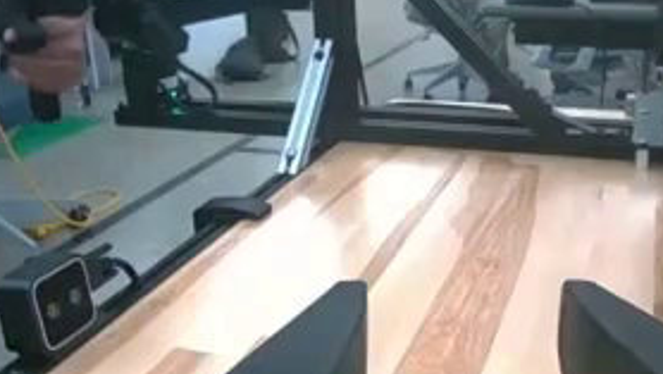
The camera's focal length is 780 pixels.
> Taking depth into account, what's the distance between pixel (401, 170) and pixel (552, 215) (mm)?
approx. 171 millimeters
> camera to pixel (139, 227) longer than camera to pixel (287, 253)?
yes
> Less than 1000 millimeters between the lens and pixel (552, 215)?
yes
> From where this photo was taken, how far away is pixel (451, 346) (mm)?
approx. 443 millimeters
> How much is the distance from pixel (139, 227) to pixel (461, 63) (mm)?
approx. 2257 millimeters
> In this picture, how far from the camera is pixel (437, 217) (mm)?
approx. 625 millimeters
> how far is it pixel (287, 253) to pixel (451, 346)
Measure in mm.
approx. 175 millimeters
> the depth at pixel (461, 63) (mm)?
approx. 764 millimeters
